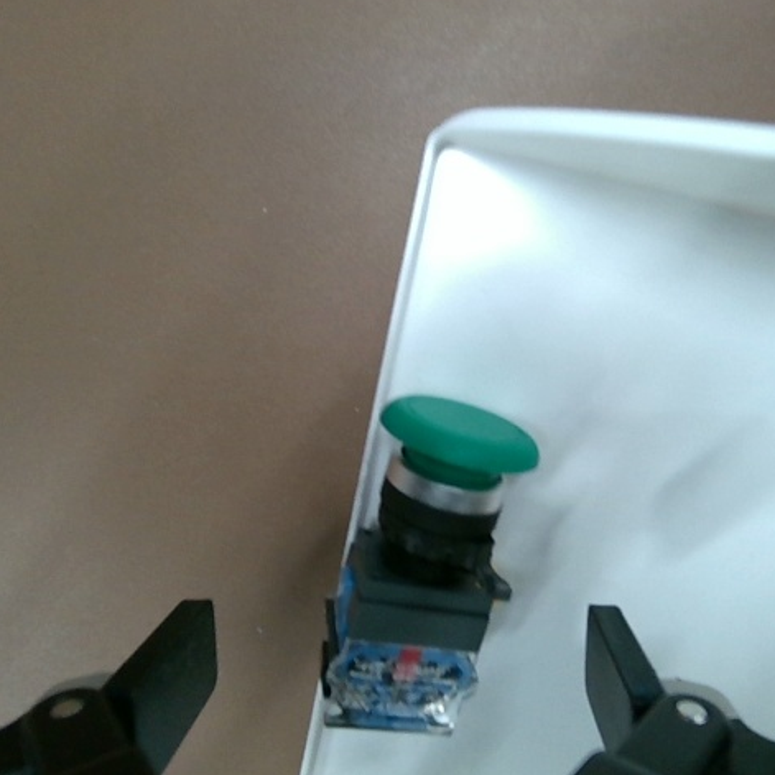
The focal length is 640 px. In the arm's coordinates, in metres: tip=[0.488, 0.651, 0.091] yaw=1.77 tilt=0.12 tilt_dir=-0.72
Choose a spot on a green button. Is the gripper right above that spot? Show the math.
Green button: at (426, 560)
Spot straight below the gripper: (406, 621)
Error right in the image ~ 0.005 m
Error up in the image ~ 0.016 m
Image right, in the arm's axes = (cos(yaw), sin(yaw)) = (cos(1.77), sin(1.77)) = (-0.198, 0.980)
Image up, in the arm's axes = (-sin(yaw), cos(yaw)) = (-0.980, -0.198)
Move = error right * image right + error up * image up = 0.005 * (-0.198, 0.980) + 0.016 * (-0.980, -0.198) = (-0.017, 0.002) m
Goal = tip + move = (0.488, 0.651) + (-0.017, 0.002) = (0.471, 0.653) m
Distance to move = sqrt((-0.017)**2 + 0.002**2) = 0.017 m
Lined up (within 0.02 m)? 0.017 < 0.02, so yes
